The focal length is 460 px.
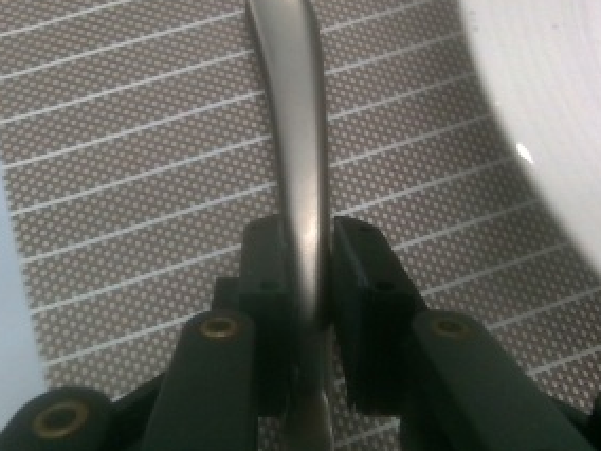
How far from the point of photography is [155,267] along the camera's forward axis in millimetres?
110

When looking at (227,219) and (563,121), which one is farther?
(227,219)

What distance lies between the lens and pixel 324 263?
9.5 centimetres

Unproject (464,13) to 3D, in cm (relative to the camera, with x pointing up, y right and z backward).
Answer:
(4.1, 3.2, -9.2)

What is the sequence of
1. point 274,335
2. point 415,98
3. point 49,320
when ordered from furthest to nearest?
point 415,98 > point 49,320 > point 274,335

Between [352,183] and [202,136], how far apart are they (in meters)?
0.041

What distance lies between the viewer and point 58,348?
10.4 cm

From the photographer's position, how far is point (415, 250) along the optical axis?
0.117 m

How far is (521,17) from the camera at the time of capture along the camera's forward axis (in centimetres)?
9.6

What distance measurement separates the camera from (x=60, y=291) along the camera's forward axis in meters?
0.107

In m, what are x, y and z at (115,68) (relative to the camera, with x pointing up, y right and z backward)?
(0.042, -0.050, -0.120)

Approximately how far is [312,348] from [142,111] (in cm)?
7.5

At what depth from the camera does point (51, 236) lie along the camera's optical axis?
0.360 feet

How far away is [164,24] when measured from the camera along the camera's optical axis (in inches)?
4.89

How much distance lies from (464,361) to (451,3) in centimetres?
10.9

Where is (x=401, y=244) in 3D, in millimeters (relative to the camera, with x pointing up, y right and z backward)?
(-5, 25, -117)

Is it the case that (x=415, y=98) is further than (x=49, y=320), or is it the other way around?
(x=415, y=98)

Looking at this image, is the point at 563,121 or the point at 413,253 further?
the point at 413,253

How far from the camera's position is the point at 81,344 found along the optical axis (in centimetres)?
10.5

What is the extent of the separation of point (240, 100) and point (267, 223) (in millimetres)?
43

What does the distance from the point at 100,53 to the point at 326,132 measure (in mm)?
66

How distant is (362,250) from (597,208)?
4.4cm

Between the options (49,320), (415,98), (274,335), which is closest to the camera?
(274,335)
